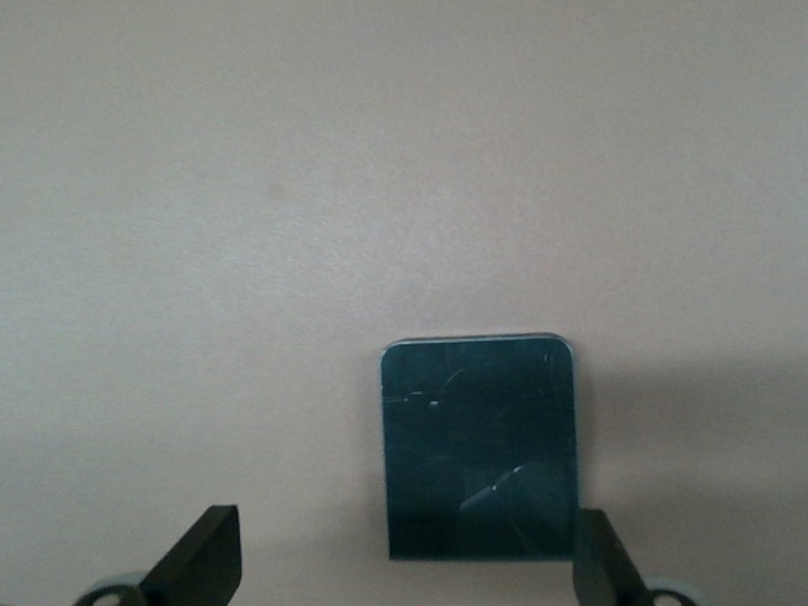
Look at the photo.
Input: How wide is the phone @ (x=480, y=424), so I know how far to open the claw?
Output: 7.0 cm
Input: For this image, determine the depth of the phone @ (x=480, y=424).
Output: 21.0 cm
